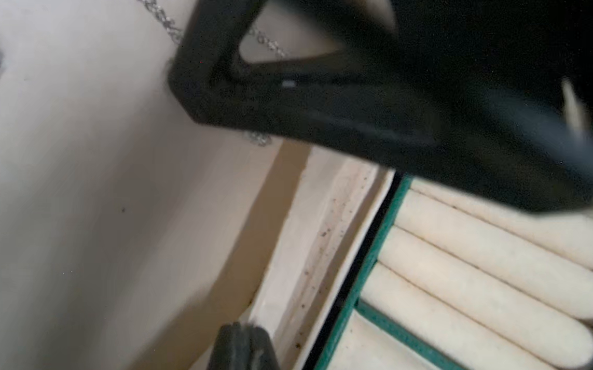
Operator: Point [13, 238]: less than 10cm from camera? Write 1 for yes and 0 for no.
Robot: 1
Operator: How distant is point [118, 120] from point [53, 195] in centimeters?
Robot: 2.2cm
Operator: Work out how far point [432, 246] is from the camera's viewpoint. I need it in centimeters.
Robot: 13.3cm
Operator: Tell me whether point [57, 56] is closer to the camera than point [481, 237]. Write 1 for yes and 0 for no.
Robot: 1
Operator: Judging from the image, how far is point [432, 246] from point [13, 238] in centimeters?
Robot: 12.6cm
